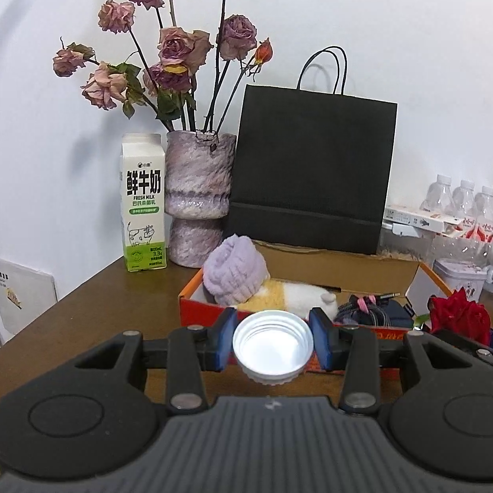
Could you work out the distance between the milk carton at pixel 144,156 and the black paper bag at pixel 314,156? It's about 27.3 cm.
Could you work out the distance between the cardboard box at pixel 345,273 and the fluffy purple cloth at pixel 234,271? It's about 23.8 cm.
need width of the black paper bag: About 24.9 cm, judging by the image.
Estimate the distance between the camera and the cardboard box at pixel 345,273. Close to 48.2 cm.
